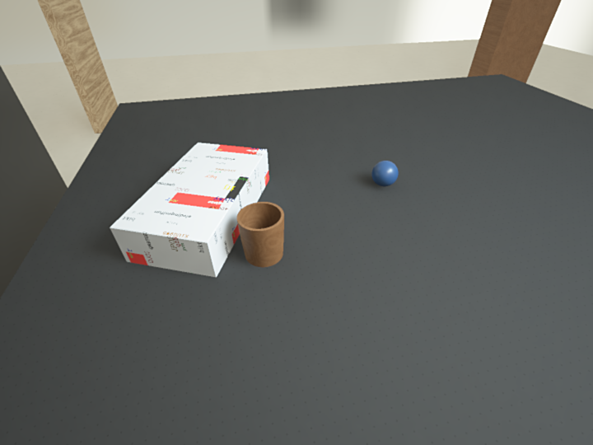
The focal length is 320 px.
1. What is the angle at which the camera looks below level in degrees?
39 degrees
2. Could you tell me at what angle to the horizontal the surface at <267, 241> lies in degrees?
87 degrees
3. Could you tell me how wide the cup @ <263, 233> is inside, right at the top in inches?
2 inches
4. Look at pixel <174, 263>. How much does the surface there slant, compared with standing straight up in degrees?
0 degrees
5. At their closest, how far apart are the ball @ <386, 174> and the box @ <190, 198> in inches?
6 inches
